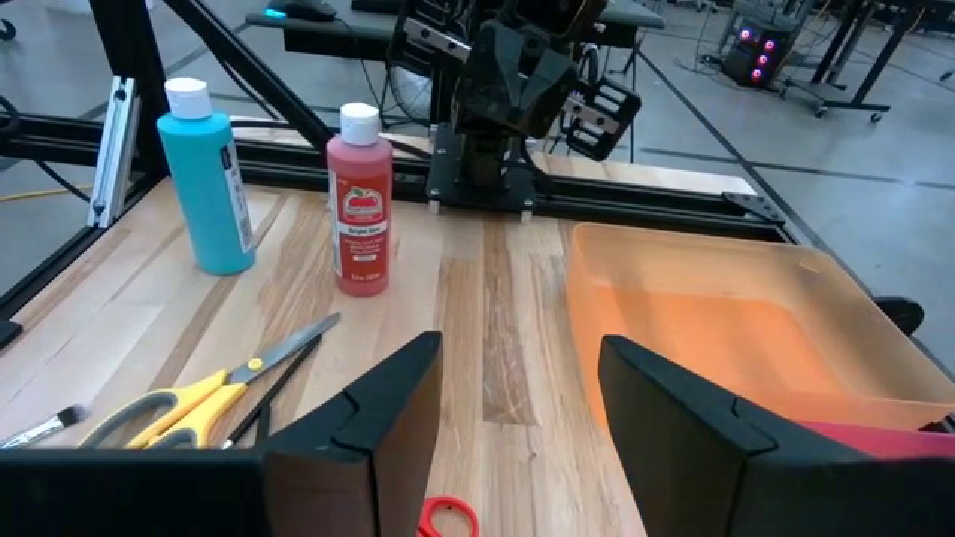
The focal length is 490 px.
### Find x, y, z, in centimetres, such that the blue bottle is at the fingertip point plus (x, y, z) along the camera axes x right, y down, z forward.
[-22.1, -12.6, 24.6]

